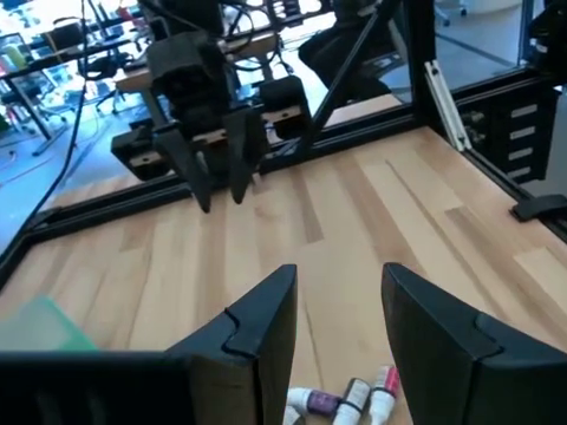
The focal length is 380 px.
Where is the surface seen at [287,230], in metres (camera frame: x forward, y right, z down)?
(0.518, 0.006, 0.025)

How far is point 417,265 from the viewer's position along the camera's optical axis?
0.404m

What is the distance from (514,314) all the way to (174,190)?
1.760 feet

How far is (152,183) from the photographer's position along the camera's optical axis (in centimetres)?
70.9

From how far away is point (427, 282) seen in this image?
89 millimetres

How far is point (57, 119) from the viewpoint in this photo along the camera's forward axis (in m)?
4.641

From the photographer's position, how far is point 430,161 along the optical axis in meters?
0.559

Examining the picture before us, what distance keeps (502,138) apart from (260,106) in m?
0.532

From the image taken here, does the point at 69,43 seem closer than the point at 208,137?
No

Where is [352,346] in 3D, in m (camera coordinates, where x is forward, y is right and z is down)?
(0.348, 0.064, 0.124)

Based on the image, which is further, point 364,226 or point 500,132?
point 500,132

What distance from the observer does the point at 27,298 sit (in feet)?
1.840

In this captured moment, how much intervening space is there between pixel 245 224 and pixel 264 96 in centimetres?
25.5

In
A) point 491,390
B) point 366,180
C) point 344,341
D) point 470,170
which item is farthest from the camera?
point 366,180

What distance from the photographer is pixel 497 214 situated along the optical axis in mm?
430

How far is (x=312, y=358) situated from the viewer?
351 millimetres

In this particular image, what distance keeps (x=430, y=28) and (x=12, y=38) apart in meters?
4.364
